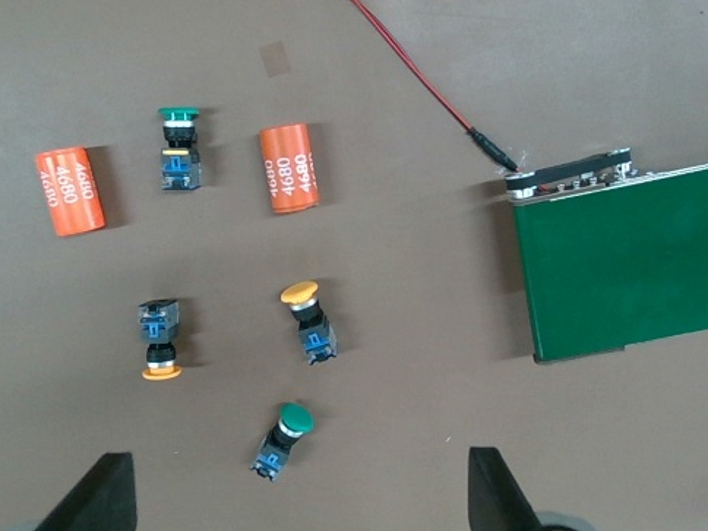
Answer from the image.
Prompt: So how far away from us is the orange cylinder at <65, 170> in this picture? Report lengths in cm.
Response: 53.3

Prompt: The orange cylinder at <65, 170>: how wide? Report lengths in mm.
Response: 46

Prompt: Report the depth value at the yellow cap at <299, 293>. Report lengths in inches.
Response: 22.0

